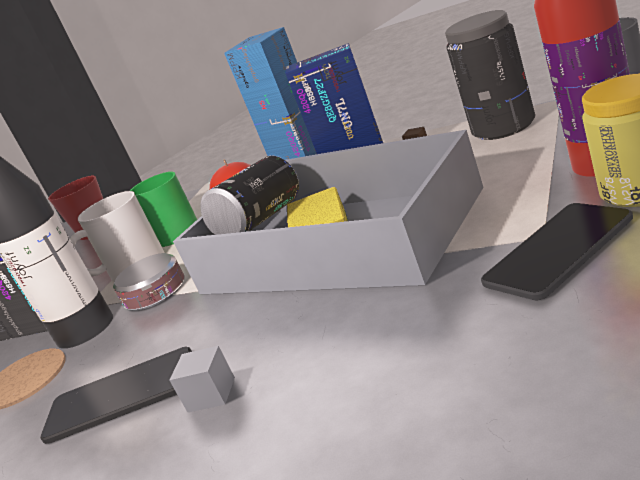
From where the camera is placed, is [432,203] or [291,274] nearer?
[432,203]

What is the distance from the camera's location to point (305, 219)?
856 millimetres

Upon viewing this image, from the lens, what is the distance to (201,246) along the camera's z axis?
831 mm

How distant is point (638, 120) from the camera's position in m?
0.653

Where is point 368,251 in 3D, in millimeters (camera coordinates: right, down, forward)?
(48, 11, 721)

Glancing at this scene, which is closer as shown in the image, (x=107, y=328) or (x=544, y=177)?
(x=544, y=177)

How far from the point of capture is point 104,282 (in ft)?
3.384

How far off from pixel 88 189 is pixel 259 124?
0.347m

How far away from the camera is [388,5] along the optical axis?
5564 mm

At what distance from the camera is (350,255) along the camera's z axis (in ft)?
2.412

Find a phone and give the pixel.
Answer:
[556, 250]

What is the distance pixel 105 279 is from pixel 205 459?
0.507 meters

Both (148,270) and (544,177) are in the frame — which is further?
(148,270)

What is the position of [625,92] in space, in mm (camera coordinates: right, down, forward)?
(278, -134, 665)

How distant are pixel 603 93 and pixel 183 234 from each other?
478 millimetres

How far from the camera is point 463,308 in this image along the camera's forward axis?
2.146 ft

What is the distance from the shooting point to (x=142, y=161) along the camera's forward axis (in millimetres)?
4146

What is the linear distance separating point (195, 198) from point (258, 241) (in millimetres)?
461
